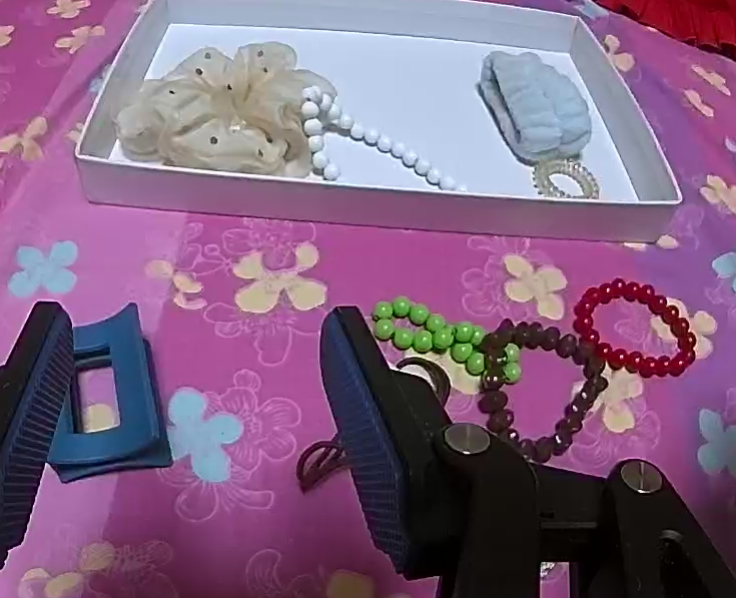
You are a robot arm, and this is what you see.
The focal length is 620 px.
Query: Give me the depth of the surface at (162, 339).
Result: 26.5 centimeters.
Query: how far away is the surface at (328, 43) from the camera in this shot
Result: 42.6 centimeters.
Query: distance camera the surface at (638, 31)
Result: 50.8 centimeters.
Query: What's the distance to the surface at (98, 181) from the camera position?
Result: 29.0 centimeters.
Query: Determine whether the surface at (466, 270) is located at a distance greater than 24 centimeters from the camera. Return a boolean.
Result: True
